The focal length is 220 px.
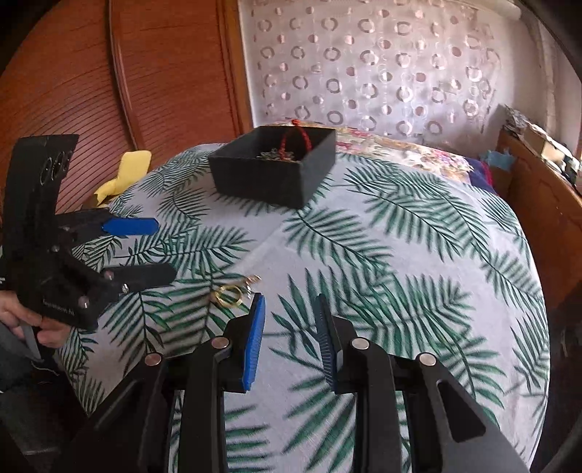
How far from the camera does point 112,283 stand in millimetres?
100

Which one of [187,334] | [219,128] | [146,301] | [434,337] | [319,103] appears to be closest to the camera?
[434,337]

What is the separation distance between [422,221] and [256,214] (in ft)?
0.60

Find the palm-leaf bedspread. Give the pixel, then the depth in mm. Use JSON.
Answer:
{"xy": [400, 255], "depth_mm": 183}

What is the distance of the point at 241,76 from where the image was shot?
5.613ft

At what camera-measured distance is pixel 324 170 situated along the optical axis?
269 millimetres

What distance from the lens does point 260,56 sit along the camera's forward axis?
1.59 meters

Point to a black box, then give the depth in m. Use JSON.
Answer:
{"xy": [273, 171], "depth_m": 0.221}

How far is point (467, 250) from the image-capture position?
0.18 metres

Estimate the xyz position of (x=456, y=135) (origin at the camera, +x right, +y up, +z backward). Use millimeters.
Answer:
(1455, 964, -1382)

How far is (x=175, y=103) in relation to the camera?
32.19 inches

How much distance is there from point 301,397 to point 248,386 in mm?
66

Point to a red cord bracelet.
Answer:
(297, 136)

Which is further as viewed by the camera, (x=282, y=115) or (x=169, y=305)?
(x=282, y=115)

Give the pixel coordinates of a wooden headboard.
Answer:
(109, 73)

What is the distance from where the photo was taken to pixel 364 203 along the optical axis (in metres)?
0.24

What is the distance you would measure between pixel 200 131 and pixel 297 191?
109.4 cm

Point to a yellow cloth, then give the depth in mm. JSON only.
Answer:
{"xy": [127, 171], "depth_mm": 526}

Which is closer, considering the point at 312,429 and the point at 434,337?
the point at 312,429

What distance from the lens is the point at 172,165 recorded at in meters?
0.41

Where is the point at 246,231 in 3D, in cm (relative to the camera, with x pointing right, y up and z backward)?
(-4.5, 1.5, -22.6)

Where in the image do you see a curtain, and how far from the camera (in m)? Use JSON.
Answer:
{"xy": [364, 66], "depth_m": 1.361}

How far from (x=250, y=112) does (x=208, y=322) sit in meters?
2.43
